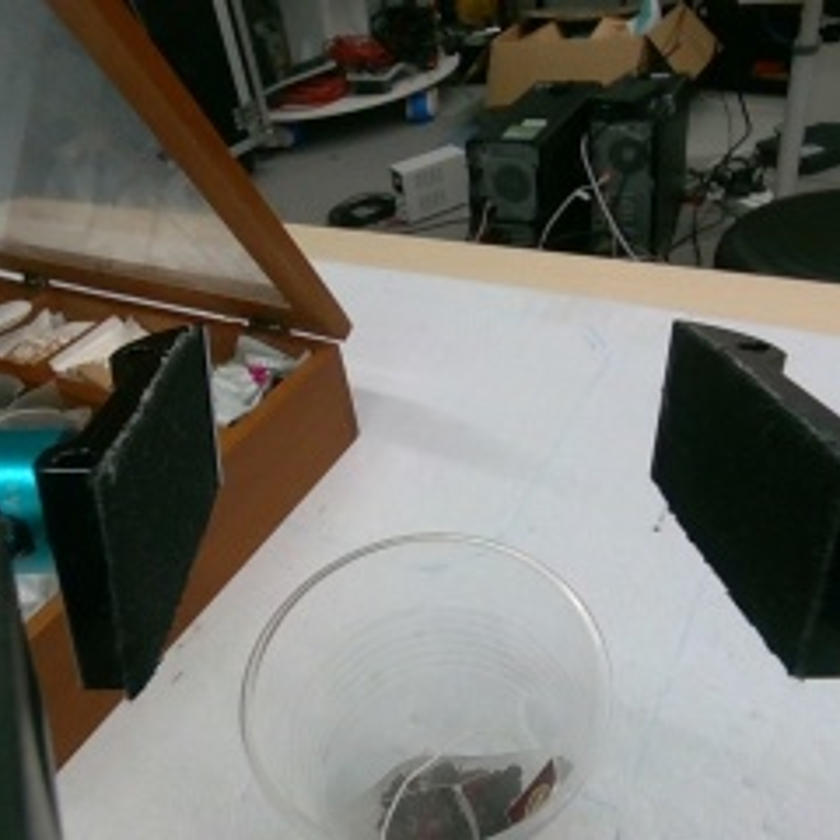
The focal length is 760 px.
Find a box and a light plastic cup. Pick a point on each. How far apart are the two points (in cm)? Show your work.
Box: at (26, 117), depth ~ 27.4 cm
Light plastic cup: at (425, 663), depth ~ 18.5 cm
Offset in the image plane ~ 21.8 cm
Depth offset = 27.4 - 18.5 = 8.9 cm
Straight-line distance = sqrt(offset in the image plane**2 + depth offset**2) = sqrt(21.8**2 + 8.9**2) = 23.5 cm
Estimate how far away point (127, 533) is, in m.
0.08
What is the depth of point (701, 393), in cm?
9.9
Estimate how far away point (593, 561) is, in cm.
27.4
